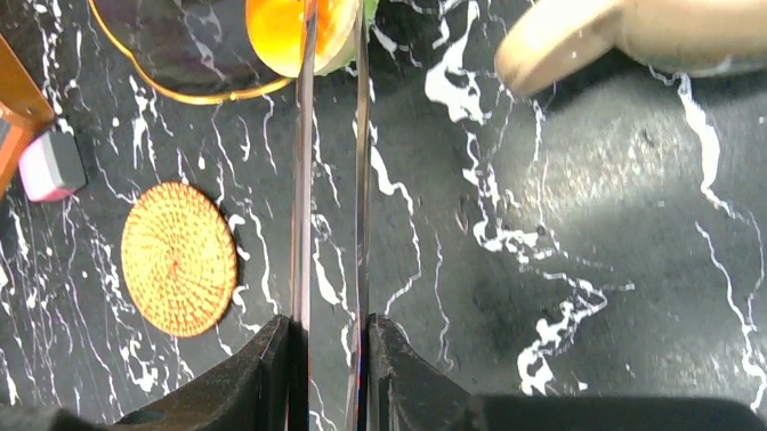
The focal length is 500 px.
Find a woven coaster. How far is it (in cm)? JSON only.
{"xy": [177, 240], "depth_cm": 34.0}
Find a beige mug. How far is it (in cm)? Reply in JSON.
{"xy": [694, 31], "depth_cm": 14.4}
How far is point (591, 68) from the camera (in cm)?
22.1
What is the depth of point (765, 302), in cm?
20.1
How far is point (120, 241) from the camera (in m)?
0.38
